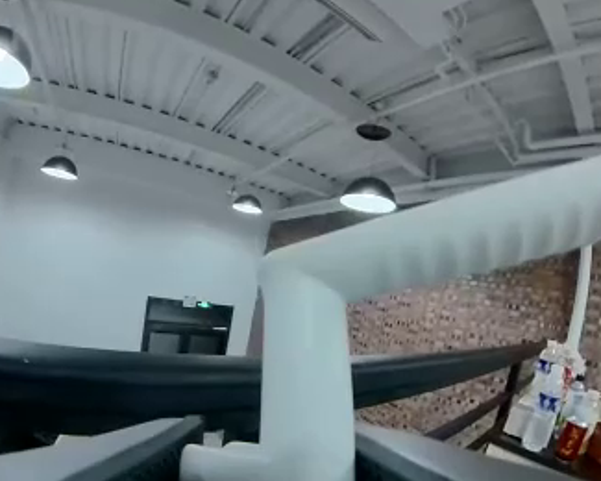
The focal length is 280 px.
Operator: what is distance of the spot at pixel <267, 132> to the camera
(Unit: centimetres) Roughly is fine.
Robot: 382 cm
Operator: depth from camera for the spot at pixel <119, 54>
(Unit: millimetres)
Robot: 2306 mm
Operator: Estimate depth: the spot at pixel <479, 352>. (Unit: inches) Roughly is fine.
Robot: 29 in
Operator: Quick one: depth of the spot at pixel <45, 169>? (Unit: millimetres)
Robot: 2896 mm
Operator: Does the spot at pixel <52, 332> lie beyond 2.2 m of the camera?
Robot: Yes
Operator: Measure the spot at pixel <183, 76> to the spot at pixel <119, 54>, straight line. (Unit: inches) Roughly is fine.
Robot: 28 in
